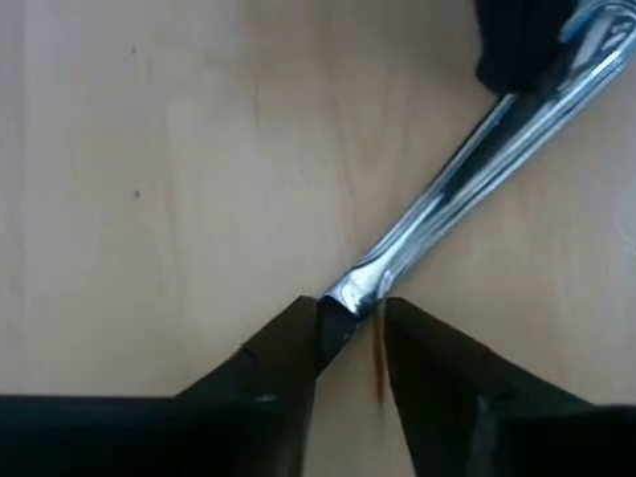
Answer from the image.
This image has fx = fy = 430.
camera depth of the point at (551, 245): 101 mm
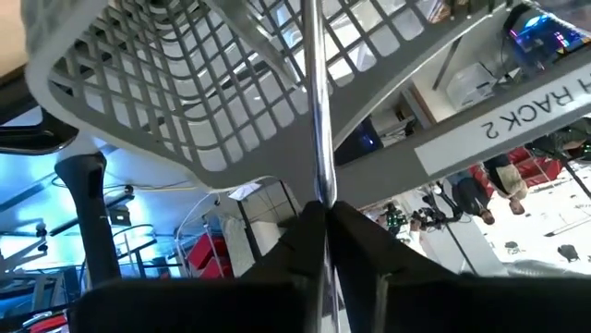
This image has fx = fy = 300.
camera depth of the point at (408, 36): 130 mm
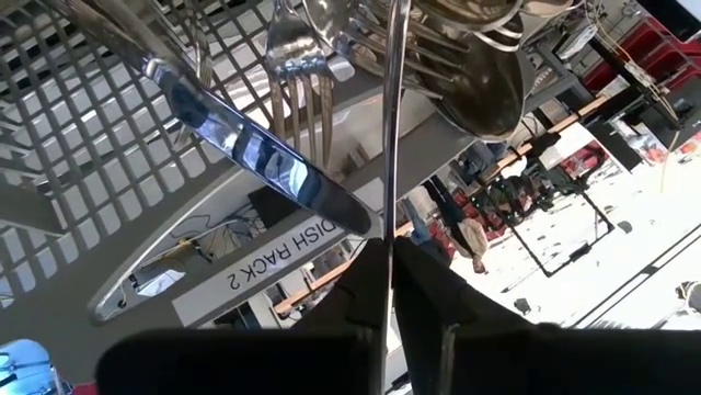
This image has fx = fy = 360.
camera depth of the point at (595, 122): 3203 mm
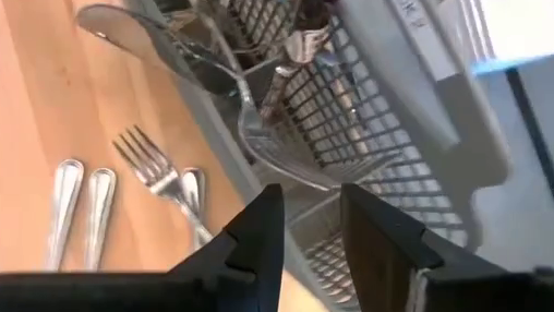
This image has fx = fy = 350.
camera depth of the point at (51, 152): 295 mm
